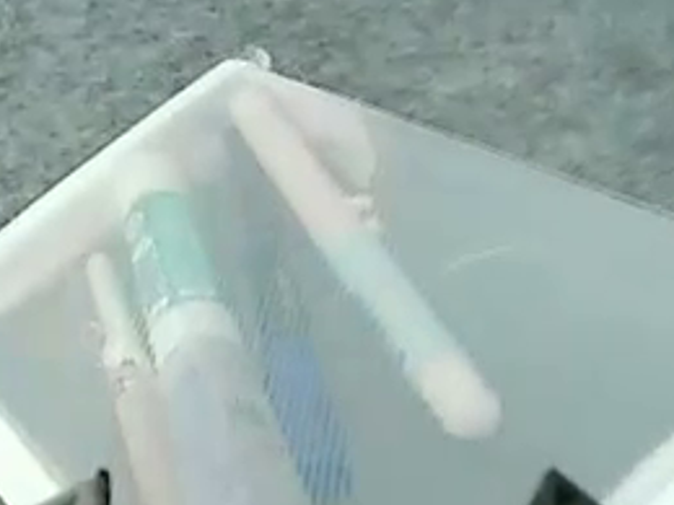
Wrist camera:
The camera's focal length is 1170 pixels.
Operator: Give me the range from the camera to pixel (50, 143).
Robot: 12.0 inches
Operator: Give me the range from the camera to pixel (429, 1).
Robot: 12.6 inches
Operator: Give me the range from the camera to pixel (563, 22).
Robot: 12.5 inches
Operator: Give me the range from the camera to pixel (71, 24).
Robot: 12.7 inches
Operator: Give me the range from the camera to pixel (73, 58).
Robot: 12.5 inches
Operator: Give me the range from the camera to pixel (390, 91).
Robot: 12.2 inches
